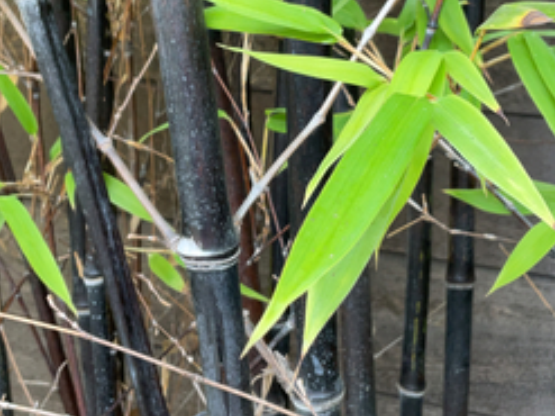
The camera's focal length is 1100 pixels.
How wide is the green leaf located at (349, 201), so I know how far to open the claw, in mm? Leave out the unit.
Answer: 26
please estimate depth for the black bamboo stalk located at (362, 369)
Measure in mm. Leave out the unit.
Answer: 764
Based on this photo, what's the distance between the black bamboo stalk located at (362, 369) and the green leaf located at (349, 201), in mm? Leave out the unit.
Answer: 312
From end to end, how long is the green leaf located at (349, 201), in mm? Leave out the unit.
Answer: 130
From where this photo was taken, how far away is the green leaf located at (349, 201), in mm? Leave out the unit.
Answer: 484
